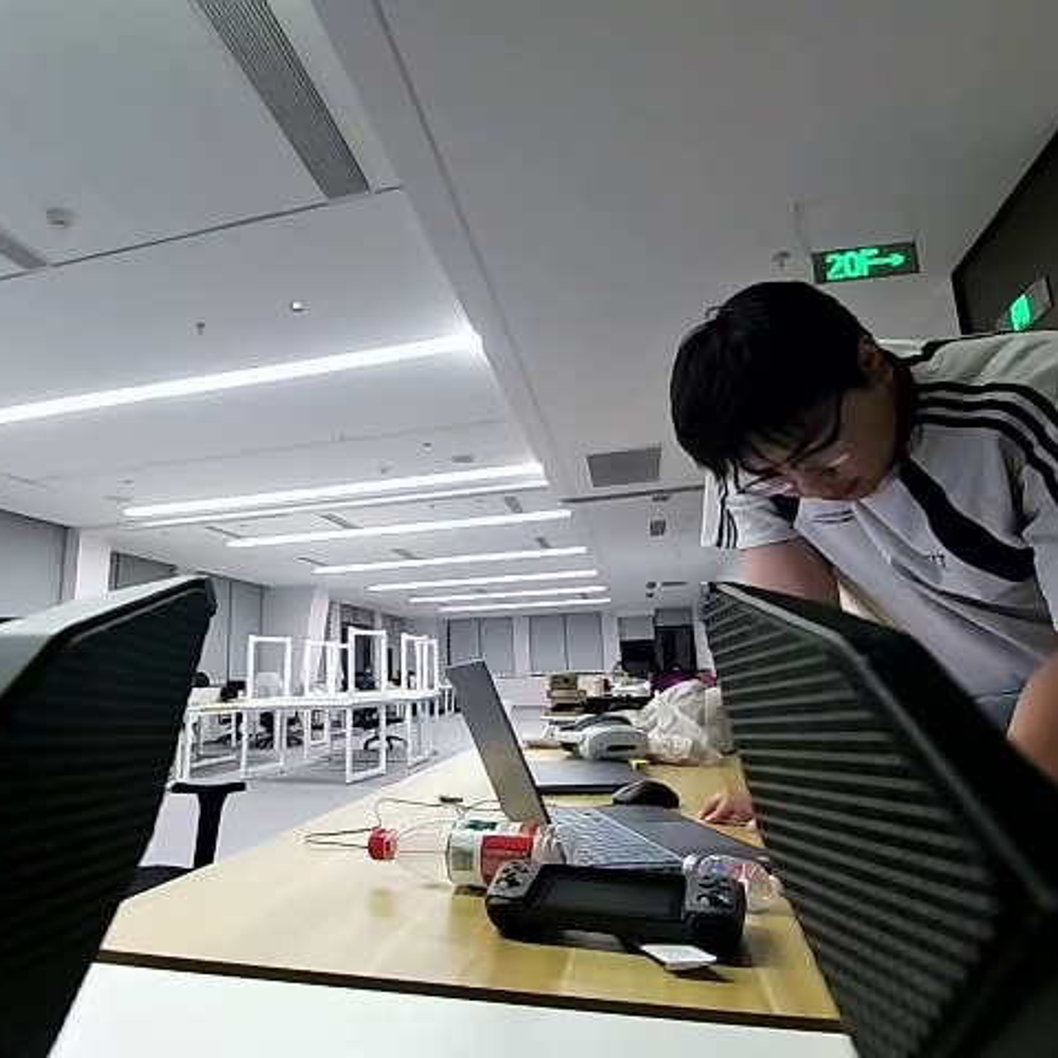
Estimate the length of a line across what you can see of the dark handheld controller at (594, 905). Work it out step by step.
True size: about 19.7 cm
Endpoints: (485, 897), (742, 918)
Apparent size = sqrt((742 - 485)^2 + (918 - 897)^2) = 258 px
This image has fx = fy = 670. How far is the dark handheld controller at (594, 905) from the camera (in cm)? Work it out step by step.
Distance from the camera = focal length * true size / apparent size = 670 * 19.7 / 258 = 51.2 cm
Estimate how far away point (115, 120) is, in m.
2.125
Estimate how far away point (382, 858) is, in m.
0.696
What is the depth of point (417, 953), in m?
0.507
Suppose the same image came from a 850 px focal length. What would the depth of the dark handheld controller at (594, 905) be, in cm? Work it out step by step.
Distance from the camera = focal length * true size / apparent size = 850 * 19.7 / 258 = 64.9 cm
